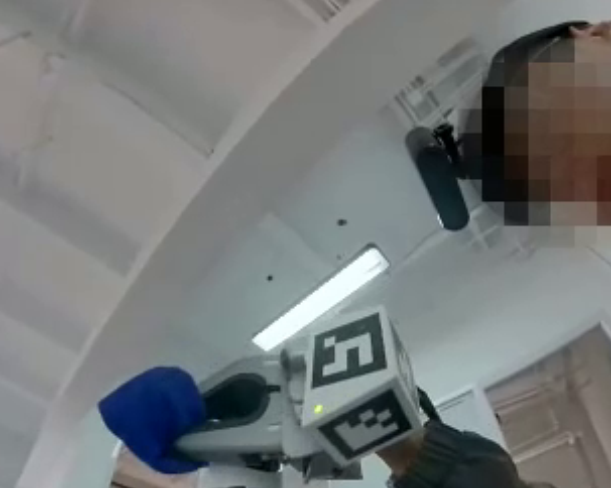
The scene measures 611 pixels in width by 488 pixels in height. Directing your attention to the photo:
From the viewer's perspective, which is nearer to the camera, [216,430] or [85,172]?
[216,430]

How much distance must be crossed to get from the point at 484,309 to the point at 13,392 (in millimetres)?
5843

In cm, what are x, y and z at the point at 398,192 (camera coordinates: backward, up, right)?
(-255.8, 42.7, 74.1)

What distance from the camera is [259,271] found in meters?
2.89

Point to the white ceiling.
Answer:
(5, 73)

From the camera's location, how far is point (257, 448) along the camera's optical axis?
191 millimetres

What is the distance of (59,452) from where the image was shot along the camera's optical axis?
1680 millimetres

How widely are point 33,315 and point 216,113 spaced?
2.98 m

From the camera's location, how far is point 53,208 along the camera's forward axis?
7.314 feet

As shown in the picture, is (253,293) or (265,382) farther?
(253,293)

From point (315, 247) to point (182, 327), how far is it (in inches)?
69.56

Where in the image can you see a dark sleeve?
[478,476]

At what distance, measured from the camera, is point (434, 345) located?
2448mm

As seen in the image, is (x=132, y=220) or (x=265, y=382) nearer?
(x=265, y=382)

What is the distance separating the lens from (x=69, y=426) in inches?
57.53

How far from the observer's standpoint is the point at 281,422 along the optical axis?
8.16 inches

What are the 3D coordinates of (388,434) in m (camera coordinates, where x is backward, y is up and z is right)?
(-0.181, -0.125, 0.062)

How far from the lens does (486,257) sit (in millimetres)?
2676

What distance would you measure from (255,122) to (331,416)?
0.79 m
